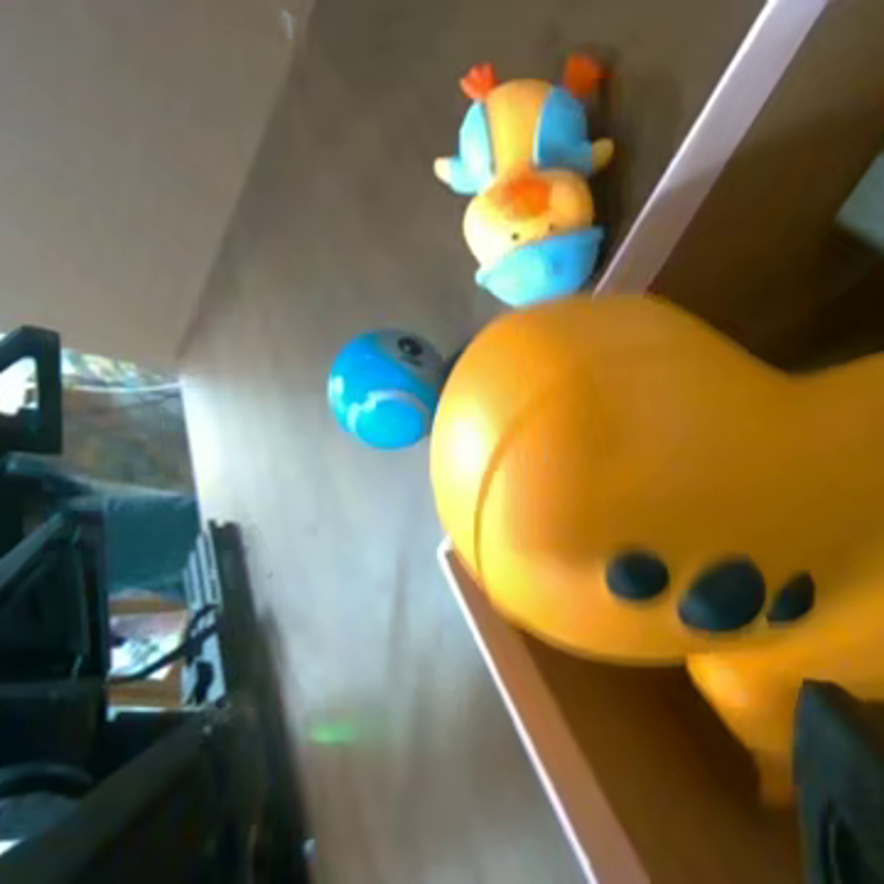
<question>Given the blue ball, is the blue-orange duck toy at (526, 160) left or right of it in the image? Format: JSON</question>
<answer>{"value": "right"}</answer>
<question>In the image, should the blue-orange duck toy move up or down to reach the blue ball? Format: JSON</question>
<answer>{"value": "down"}</answer>
